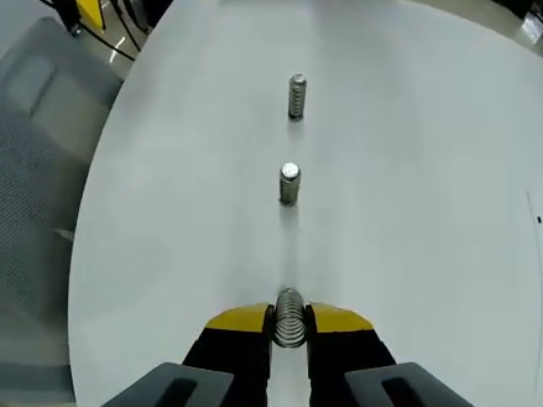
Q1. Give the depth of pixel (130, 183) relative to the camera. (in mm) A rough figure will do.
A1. 246 mm

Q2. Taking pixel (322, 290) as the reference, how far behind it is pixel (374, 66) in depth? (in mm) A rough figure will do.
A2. 85 mm

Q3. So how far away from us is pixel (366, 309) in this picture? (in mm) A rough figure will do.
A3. 200 mm

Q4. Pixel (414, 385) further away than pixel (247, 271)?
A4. No

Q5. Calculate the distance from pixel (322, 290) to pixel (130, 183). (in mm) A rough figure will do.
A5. 214 mm

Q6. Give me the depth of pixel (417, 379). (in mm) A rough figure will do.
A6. 48 mm

